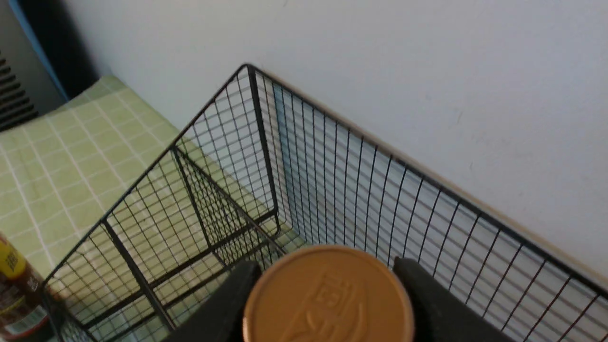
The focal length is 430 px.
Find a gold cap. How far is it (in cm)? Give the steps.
Position in the image: (327, 297)
Edge pixels: (250, 293), (407, 293)
Size in pixels = 407 - 250 = 157 px
True size ≈ 3.4 cm
Distance from the camera = focal length × true size / size in pixels = 430 × 3.4 / 157 = 9.3 cm
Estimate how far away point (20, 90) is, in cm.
82.8
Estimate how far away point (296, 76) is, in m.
0.351
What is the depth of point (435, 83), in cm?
24.1
